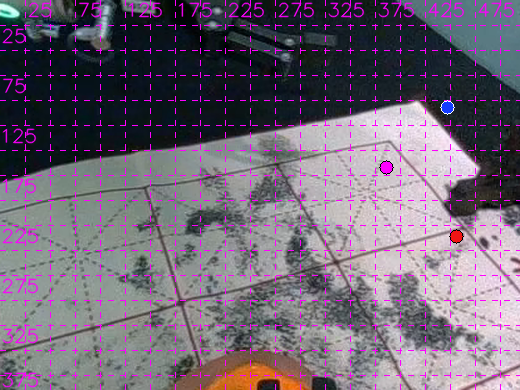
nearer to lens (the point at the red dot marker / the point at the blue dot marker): the point at the red dot marker
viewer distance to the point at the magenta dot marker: 37.4 centimeters
